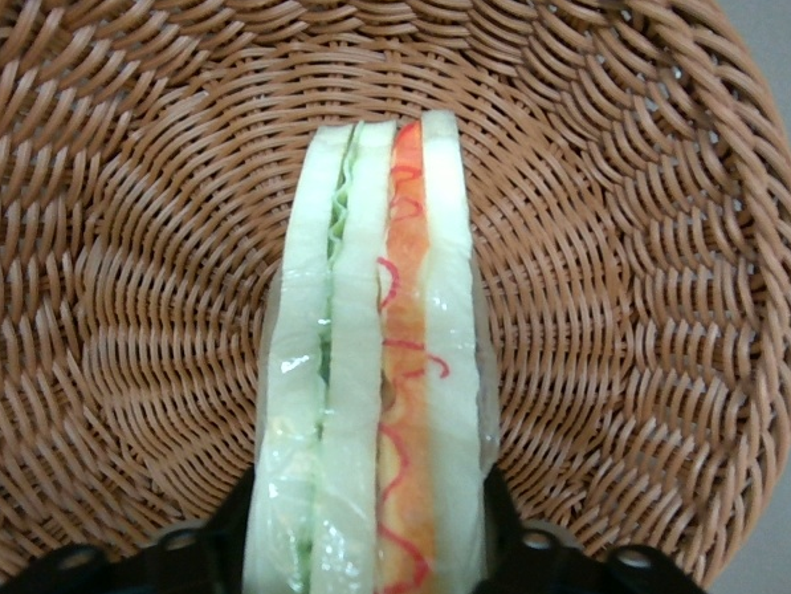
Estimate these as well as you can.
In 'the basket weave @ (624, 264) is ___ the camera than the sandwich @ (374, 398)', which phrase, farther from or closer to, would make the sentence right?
Farther from.
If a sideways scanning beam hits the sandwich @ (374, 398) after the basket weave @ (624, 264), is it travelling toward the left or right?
Left.
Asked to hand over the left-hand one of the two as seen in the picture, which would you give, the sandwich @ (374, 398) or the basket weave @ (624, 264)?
The sandwich.
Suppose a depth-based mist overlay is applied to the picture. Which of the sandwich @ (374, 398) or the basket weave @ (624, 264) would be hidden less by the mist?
The sandwich.
